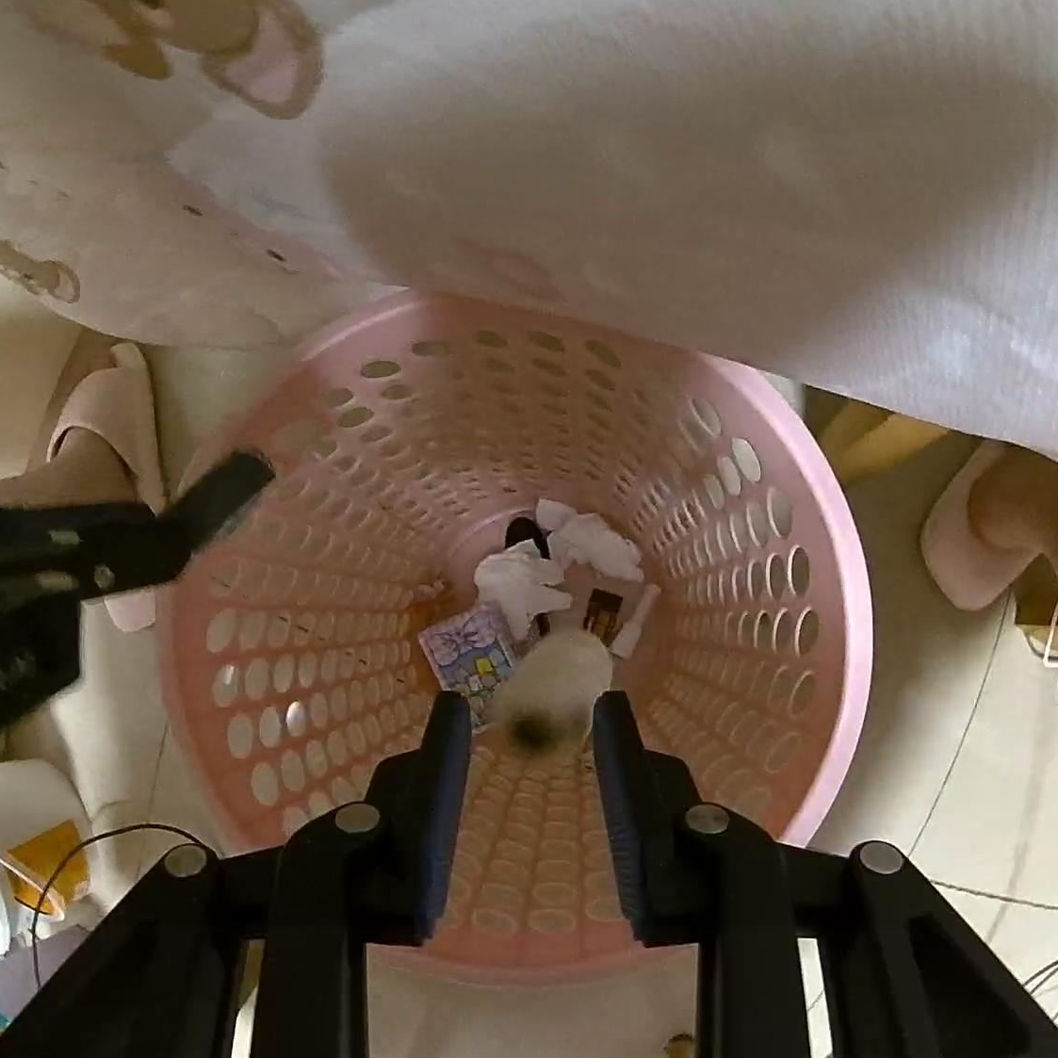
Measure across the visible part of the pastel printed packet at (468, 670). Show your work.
Real size ≈ 5.4 cm
Edge pixels: (440, 685), (515, 648)
Size in the image = √((515 - 440)² + (685 - 648)²) = 84 px
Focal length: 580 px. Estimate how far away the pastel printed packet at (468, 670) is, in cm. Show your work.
Depth = focal length × real size / size in the image = 580 × 5.4 / 84 = 37.3 cm
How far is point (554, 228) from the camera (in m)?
0.081
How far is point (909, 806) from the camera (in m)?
0.335
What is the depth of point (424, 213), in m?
0.089
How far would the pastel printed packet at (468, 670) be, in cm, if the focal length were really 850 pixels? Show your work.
Depth = focal length × real size / size in the image = 850 × 5.4 / 84 = 54.6 cm
